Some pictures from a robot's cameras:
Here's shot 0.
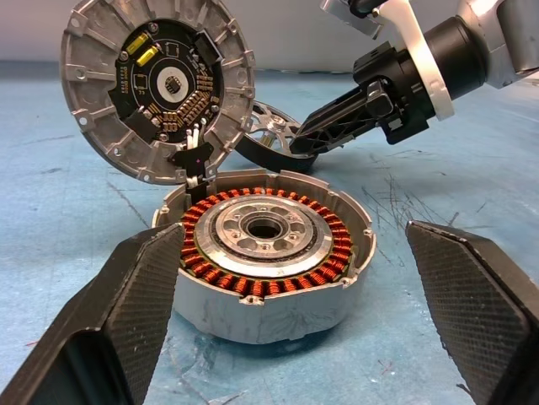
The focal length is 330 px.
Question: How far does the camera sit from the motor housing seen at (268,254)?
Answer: 5.4 inches

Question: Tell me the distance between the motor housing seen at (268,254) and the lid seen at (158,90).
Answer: 3.5 inches

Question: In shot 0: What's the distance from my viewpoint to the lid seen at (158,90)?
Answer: 6.0 inches

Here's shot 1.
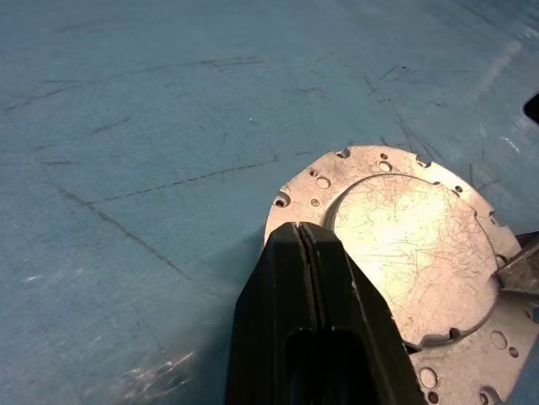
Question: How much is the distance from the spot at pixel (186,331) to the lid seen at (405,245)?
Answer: 3.1 inches

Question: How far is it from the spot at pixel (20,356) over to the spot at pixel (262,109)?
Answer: 6.0 inches

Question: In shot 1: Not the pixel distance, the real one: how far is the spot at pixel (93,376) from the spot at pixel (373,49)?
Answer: 11.2 inches

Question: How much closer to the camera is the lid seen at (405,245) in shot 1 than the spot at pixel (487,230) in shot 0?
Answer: 4.2 inches

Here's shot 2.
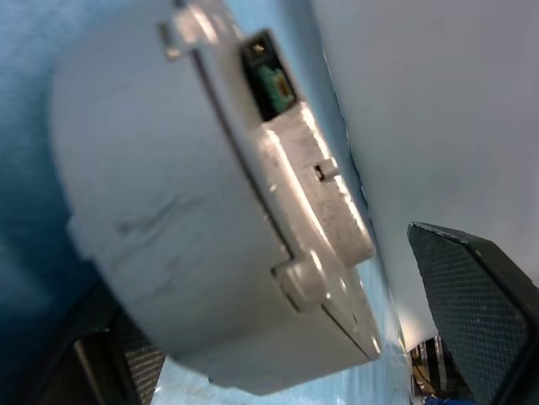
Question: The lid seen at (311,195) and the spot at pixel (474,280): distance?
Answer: 1.6 inches

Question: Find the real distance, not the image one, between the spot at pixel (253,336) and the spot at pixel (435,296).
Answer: 2.3 inches

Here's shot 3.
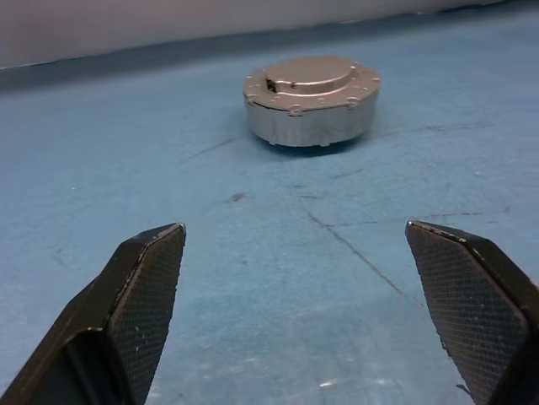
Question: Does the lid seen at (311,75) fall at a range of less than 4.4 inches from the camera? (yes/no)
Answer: No

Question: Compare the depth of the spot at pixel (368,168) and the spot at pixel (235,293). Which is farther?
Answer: The spot at pixel (368,168)

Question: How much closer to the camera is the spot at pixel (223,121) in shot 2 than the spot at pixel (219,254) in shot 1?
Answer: 2.8 inches

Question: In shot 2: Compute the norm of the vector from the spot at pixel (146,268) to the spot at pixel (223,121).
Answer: 1.1 inches

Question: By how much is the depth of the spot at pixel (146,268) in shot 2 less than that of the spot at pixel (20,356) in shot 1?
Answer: 1.4 inches

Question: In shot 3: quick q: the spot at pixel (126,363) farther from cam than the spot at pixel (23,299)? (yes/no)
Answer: No

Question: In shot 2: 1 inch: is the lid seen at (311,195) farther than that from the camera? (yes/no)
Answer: Yes

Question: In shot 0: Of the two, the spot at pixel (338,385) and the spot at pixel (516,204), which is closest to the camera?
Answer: The spot at pixel (338,385)

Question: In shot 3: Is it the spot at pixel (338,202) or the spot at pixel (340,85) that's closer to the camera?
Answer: The spot at pixel (338,202)

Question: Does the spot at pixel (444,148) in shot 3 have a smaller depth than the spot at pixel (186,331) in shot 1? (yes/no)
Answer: No

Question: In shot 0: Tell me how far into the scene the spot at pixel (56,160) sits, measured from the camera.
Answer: 9.5 inches

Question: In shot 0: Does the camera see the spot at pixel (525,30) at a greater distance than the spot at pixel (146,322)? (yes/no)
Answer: Yes

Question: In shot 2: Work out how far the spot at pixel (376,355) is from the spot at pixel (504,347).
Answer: 1.0 inches

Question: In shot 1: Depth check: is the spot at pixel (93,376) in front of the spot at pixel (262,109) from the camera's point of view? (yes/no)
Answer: Yes

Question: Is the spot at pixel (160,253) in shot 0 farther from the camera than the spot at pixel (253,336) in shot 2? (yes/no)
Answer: Yes

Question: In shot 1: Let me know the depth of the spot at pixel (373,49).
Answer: 10.7 inches

